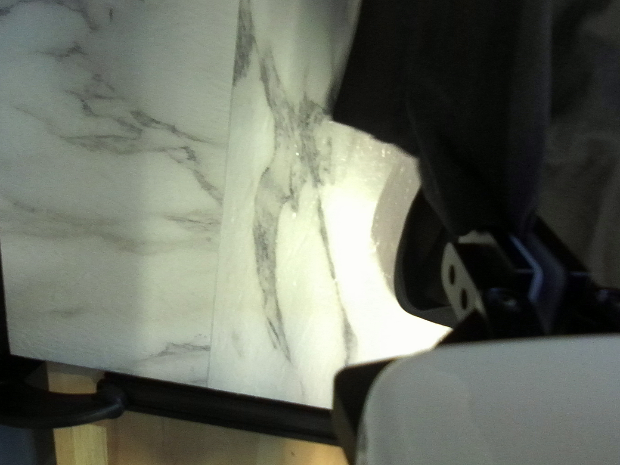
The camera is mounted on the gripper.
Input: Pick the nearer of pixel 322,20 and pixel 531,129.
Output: pixel 531,129
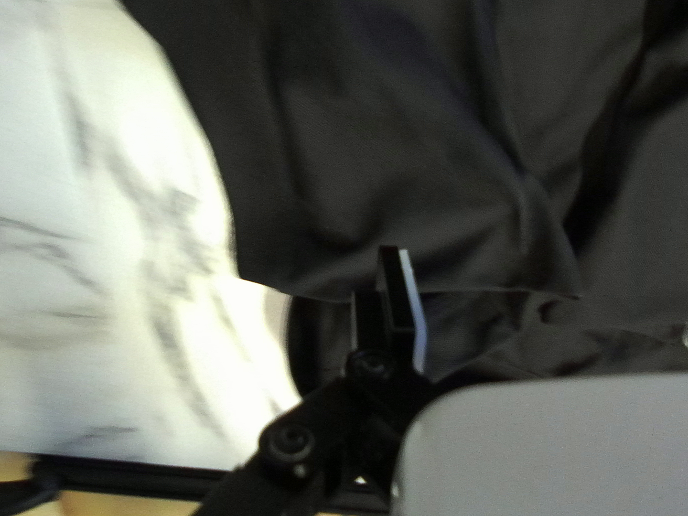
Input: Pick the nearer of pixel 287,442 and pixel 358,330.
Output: pixel 287,442
